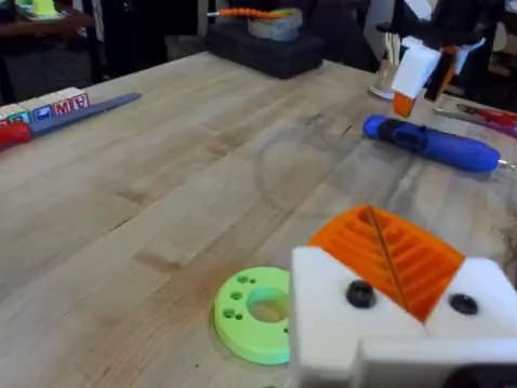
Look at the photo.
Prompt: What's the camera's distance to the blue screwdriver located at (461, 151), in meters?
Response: 0.584 meters.

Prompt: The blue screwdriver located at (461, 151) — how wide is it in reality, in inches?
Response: 1.7 inches.

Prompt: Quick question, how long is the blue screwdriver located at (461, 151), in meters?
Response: 0.250 meters.

